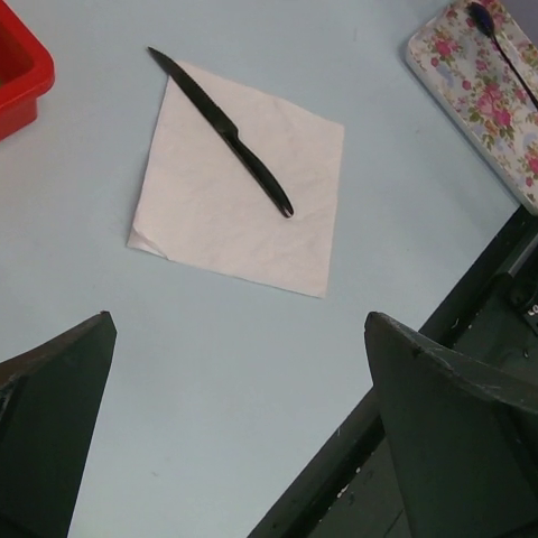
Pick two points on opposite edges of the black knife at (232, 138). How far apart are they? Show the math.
Actual size ≈ 20.3 cm
Edge pixels: (163, 54), (293, 211)
Size in pixels = √((293 - 163)² + (211 - 54)²) = 204 px
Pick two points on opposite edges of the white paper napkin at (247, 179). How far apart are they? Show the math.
Actual size ≈ 19.9 cm
Edge pixels: (150, 155), (336, 201)
Size in pixels = √((336 - 150)² + (201 - 155)²) = 192 px
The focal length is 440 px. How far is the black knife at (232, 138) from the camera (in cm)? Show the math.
Distance = focal length · actual size / size in pixels = 440 · 20.3 / 204 = 43.8 cm
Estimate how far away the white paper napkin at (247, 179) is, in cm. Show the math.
Distance = focal length · actual size / size in pixels = 440 · 19.9 / 192 = 45.6 cm
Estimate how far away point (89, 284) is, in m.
0.370
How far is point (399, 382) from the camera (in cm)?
11.8
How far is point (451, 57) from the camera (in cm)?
57.6
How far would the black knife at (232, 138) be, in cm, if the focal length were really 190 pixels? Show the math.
Distance = focal length · actual size / size in pixels = 190 · 20.3 / 204 = 18.9 cm
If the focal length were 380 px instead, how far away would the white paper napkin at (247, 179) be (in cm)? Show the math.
Distance = focal length · actual size / size in pixels = 380 · 19.9 / 192 = 39.4 cm
